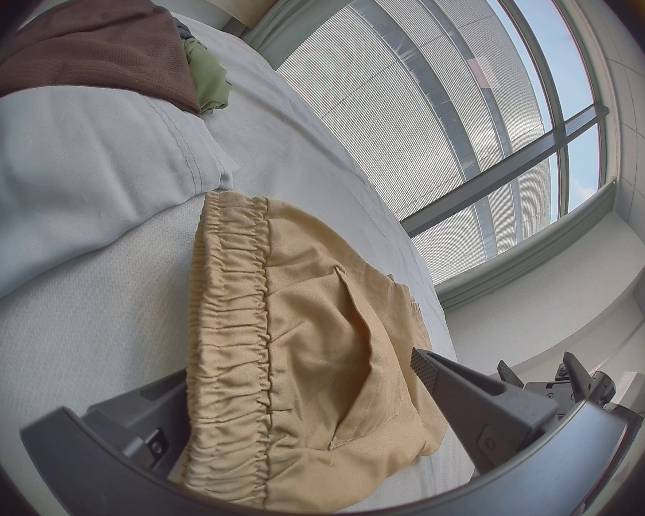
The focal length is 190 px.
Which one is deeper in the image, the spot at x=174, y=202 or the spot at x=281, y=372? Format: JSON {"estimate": "spot at x=174, y=202"}
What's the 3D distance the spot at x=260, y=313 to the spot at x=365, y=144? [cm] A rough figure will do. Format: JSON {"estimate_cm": 122}
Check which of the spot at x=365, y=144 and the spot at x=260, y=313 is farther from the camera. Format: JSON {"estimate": "spot at x=365, y=144"}
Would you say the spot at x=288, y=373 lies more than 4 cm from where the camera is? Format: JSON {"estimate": true}
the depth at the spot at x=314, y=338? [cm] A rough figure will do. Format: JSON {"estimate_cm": 9}
